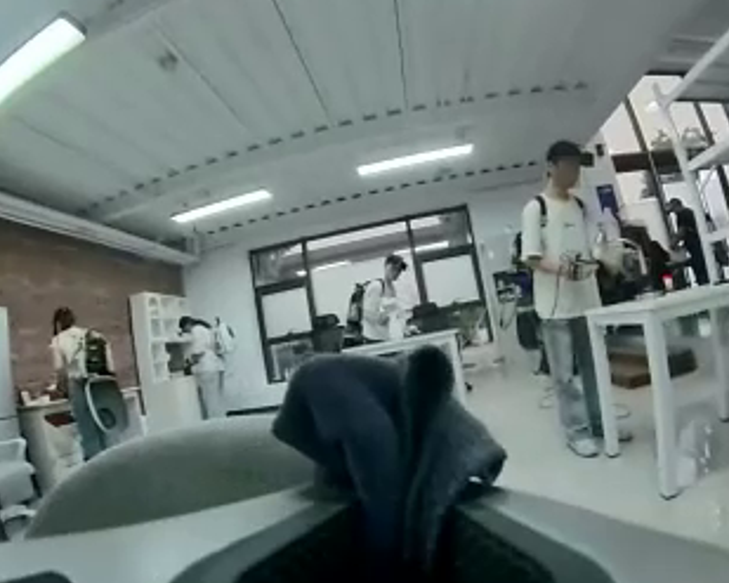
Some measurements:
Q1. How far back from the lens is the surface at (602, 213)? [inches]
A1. 184.8 inches

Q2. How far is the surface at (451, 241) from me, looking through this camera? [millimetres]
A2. 4990 millimetres

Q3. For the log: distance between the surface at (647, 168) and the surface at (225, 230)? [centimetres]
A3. 693.4 centimetres

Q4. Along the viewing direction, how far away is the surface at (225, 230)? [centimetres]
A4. 526.9 centimetres

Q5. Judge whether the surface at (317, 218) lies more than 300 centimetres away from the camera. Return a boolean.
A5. true

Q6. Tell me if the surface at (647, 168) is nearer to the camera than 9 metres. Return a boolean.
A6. true

